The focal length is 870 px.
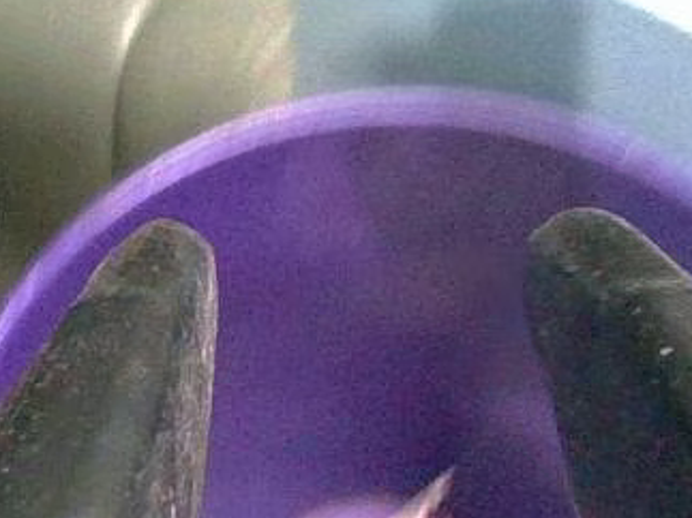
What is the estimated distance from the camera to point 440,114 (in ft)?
0.911

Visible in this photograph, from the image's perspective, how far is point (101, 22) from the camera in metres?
0.570

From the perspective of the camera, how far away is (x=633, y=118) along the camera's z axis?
0.297 m

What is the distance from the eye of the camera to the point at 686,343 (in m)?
0.069

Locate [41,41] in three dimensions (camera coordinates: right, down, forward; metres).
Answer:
(-0.209, -0.150, 0.584)

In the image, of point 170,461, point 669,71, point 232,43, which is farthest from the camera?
point 232,43

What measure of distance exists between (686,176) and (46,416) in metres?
0.265

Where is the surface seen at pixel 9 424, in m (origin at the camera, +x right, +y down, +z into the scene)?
(-0.025, 0.012, 0.064)

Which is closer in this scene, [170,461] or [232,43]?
[170,461]

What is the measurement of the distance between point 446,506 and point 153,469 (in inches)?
16.07

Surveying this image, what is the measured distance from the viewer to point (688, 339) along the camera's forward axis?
70 millimetres

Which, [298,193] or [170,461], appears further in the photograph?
[298,193]

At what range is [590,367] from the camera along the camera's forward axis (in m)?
0.083

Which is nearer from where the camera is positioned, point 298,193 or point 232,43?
point 298,193

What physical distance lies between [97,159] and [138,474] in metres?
0.578

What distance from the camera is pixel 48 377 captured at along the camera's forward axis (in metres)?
0.067

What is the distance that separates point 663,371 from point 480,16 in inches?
10.60

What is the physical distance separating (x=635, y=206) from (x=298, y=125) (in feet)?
0.364

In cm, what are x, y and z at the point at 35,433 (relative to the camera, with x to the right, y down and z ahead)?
(-2.2, 1.2, 6.3)

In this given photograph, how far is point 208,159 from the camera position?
275 mm

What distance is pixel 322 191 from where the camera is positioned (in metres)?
0.302

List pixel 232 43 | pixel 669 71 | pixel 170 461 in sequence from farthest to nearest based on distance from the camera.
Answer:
pixel 232 43 > pixel 669 71 > pixel 170 461

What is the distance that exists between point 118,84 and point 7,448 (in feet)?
1.783
